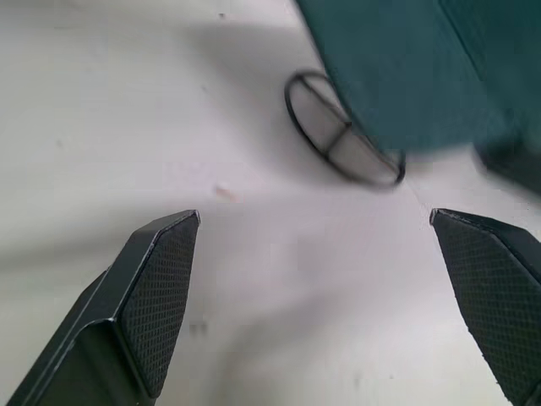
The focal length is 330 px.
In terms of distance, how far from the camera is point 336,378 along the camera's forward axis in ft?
0.475

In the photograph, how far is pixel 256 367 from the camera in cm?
12.6

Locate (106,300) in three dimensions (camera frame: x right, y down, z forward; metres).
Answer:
(-0.029, 0.018, 0.060)

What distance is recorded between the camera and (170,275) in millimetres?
78

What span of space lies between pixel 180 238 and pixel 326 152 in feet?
0.581

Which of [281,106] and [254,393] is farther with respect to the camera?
[281,106]

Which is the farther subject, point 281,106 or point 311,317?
point 281,106

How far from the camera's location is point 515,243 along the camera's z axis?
7.0 cm

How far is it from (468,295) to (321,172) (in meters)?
0.151

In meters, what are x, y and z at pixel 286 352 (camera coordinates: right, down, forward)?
(0.008, 0.062, 0.138)

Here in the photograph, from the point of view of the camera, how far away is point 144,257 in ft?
0.225

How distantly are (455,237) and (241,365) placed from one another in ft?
0.282

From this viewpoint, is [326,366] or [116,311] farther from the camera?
[326,366]

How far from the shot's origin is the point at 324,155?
0.240 meters

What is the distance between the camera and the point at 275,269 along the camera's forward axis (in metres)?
0.157

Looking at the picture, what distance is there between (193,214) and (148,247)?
2.7 centimetres

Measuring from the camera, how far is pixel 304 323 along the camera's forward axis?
0.151 metres
